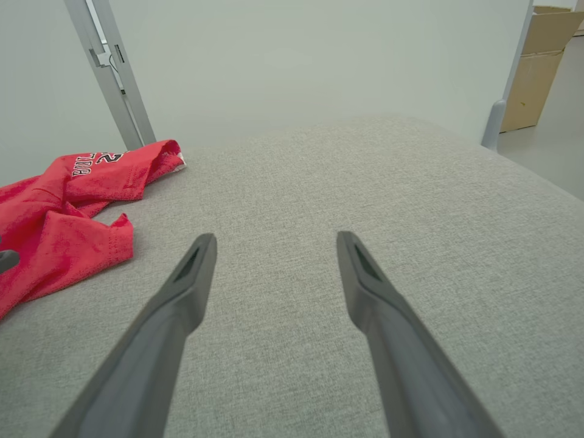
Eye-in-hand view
**Give an estimate of the distance between the spot at pixel column 384, row 369 and the spot at pixel column 75, row 112. Use centimetres.**
about 81.4 cm

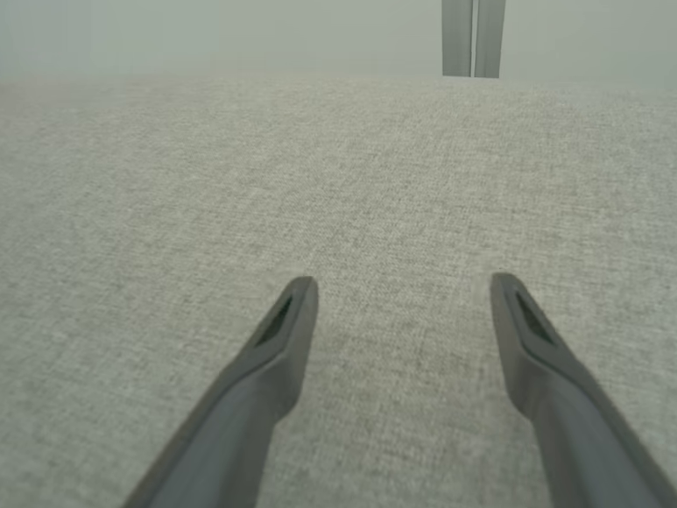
**Give an estimate of the distance between the spot at pixel column 400, row 481 and the spot at pixel column 9, row 271. Use centimetres.**
about 15.3 cm

